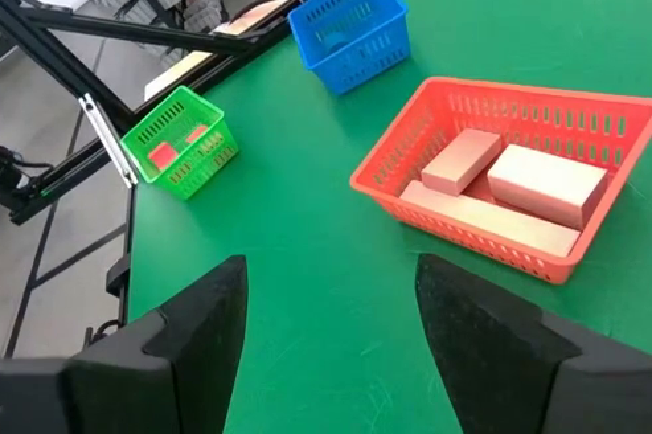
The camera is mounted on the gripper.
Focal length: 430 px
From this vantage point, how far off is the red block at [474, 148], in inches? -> 12.2 inches.
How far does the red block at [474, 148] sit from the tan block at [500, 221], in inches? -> 2.4 inches.
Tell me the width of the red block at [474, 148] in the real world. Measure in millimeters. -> 31 millimeters.
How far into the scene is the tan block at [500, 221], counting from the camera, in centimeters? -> 27.6 centimeters.
